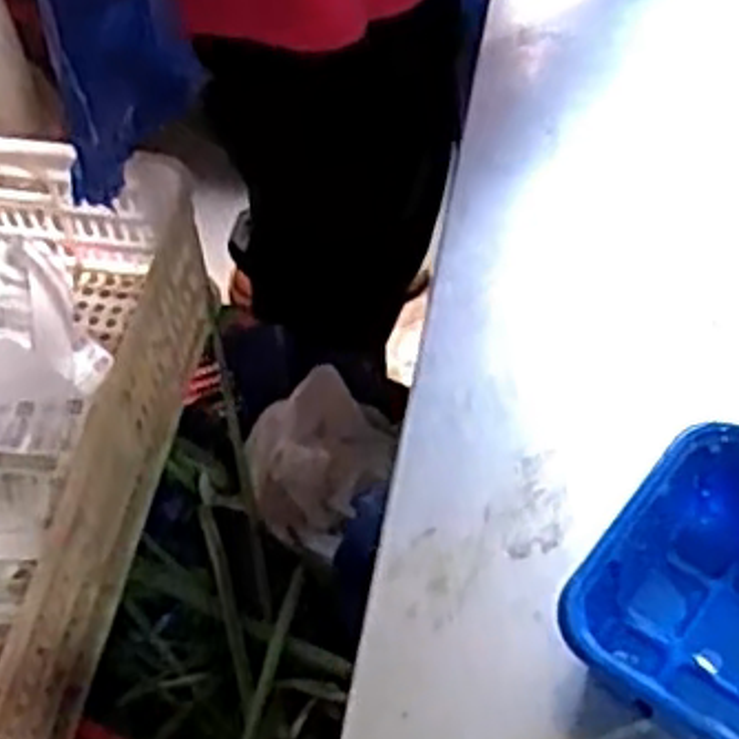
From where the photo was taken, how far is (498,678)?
0.51 m

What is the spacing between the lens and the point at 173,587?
45.01 inches

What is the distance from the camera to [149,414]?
112.0cm

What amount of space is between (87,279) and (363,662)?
85.7 centimetres

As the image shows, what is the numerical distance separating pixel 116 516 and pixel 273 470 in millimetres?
151

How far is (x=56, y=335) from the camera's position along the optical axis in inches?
47.98

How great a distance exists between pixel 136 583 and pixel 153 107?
0.53m

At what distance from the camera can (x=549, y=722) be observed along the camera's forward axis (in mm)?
498

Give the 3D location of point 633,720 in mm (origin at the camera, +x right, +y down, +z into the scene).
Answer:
(106, 141, 492)

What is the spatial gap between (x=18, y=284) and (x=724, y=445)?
89.7cm

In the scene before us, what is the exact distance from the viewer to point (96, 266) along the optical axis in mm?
1287

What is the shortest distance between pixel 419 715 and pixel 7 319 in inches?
32.66

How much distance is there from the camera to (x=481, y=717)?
503 mm

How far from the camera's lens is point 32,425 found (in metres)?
1.08

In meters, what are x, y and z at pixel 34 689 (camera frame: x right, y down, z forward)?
(-0.255, 0.244, 0.945)

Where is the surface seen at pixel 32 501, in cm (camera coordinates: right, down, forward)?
(-29.2, 11.5, 108.3)

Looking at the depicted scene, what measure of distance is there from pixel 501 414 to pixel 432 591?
0.322ft

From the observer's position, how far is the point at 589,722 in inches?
19.48
